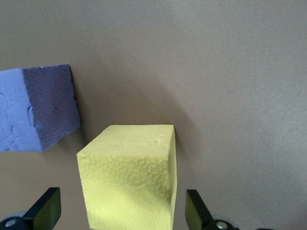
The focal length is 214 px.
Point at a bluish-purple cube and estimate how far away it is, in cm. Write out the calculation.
Location: (20, 107)
Edge pixels: (14, 69), (25, 151)
Size in pixels = sqrt((25 - 14)^2 + (151 - 69)^2) = 83 px
Physical size: about 5.6 cm
Distance = focal length * physical size / size in pixels = 214 * 5.6 / 83 = 14.4 cm
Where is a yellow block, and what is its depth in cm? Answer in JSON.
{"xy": [130, 181], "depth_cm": 13.1}
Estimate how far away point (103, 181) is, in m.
0.136
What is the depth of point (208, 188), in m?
0.188
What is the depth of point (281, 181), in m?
0.170
